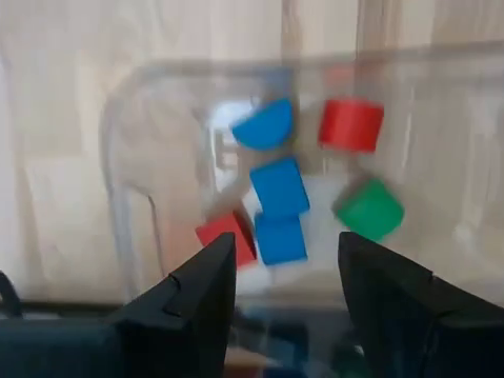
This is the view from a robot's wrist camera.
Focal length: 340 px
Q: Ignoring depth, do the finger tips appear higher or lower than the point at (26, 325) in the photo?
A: higher
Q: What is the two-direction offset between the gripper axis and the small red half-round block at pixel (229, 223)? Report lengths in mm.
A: 25 mm to the left, then 38 mm down
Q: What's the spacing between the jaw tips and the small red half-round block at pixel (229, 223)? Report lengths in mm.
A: 113 mm
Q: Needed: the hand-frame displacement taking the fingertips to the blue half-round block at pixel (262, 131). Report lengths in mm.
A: 4 mm to the left, then 21 mm up, then 103 mm forward
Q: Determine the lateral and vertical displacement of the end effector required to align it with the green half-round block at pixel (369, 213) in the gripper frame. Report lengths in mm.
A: 64 mm to the right, then 31 mm down
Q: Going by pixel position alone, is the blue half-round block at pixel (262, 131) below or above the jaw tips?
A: above
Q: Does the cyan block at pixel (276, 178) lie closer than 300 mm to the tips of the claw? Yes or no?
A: yes
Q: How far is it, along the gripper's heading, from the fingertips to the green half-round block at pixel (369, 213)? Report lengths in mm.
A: 103 mm
